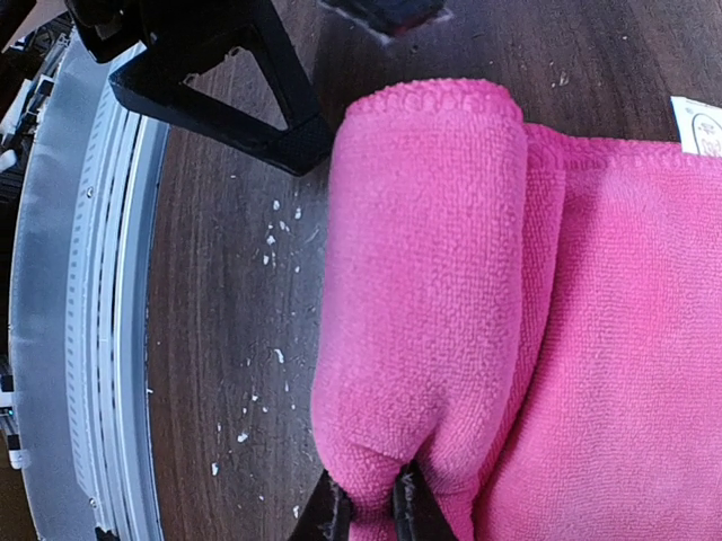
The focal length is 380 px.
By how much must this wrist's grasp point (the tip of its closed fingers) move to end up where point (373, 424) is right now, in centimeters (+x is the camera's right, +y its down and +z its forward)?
(0.0, -2.3, -1.9)

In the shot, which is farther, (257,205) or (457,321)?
(257,205)

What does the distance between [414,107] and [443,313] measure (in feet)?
0.142

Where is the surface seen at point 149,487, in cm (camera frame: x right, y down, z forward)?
(-14.5, 14.6, 19.8)

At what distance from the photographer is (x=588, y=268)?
8.8 cm

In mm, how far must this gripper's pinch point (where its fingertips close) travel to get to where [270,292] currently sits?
86

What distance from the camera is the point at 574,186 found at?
0.304 feet

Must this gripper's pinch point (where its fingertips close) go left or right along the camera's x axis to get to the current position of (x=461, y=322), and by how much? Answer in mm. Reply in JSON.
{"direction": "right", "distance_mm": 17}

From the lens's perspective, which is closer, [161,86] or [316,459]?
[161,86]

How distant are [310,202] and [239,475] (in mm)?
128

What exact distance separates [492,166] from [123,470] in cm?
30.3

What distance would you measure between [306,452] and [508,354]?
97 mm

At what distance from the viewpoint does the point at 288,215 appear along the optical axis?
15.2 centimetres

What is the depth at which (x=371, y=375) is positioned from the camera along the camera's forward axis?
0.244ft

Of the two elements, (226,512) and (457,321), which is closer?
(457,321)

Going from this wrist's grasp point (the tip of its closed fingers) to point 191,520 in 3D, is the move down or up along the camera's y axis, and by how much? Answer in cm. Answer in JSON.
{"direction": "down", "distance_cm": 9.2}

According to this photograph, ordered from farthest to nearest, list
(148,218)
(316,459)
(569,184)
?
(148,218)
(316,459)
(569,184)

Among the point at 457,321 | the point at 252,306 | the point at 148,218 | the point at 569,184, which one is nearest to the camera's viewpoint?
the point at 457,321

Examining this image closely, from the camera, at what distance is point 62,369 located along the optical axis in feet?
0.948

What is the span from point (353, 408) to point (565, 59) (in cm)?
12.3

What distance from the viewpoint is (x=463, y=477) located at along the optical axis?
0.080 metres

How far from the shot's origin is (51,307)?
0.318 meters

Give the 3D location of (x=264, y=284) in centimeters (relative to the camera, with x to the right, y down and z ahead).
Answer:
(-4.2, 0.7, 15.5)

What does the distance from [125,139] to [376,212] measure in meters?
0.273

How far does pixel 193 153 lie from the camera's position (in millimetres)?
195

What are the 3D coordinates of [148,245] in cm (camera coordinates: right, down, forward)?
(-13.6, -1.4, 21.2)

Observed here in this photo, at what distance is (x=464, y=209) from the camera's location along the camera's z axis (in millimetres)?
72
